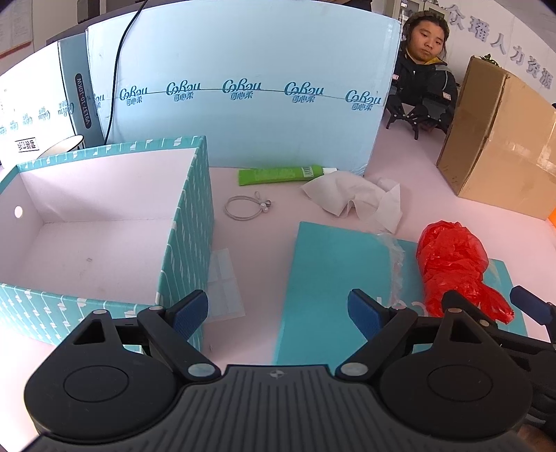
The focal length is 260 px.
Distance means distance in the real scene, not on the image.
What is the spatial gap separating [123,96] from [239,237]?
0.290m

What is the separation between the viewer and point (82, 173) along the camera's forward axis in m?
0.252

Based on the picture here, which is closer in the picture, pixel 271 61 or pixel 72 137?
pixel 271 61

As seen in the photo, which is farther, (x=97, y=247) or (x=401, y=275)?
(x=97, y=247)

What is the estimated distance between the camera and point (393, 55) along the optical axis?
0.266 metres

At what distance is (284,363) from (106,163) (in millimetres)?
281

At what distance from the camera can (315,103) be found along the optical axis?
1.077 feet

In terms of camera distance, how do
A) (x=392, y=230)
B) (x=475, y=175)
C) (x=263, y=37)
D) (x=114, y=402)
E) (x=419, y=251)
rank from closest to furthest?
1. (x=114, y=402)
2. (x=419, y=251)
3. (x=263, y=37)
4. (x=392, y=230)
5. (x=475, y=175)

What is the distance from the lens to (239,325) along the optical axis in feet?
0.758

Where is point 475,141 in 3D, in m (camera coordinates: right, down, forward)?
(0.364, -0.168, 0.350)

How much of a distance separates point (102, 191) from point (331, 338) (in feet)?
1.017

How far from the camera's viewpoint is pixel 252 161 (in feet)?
1.316

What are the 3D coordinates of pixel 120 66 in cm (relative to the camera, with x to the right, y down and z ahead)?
(-23.2, -24.8, 27.6)

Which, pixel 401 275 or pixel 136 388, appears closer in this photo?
pixel 136 388

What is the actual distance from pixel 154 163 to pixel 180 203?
0.423 feet

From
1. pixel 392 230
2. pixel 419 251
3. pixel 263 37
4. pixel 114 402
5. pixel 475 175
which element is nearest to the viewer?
pixel 114 402

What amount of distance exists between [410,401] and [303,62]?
1.173 ft

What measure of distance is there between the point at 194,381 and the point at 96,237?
0.321 m

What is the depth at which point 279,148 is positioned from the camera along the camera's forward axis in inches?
15.05

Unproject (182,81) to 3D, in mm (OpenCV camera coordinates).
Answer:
(-133, -214, 304)

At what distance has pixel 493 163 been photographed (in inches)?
13.73

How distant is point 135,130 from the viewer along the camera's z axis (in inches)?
14.03

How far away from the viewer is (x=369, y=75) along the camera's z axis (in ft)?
0.958
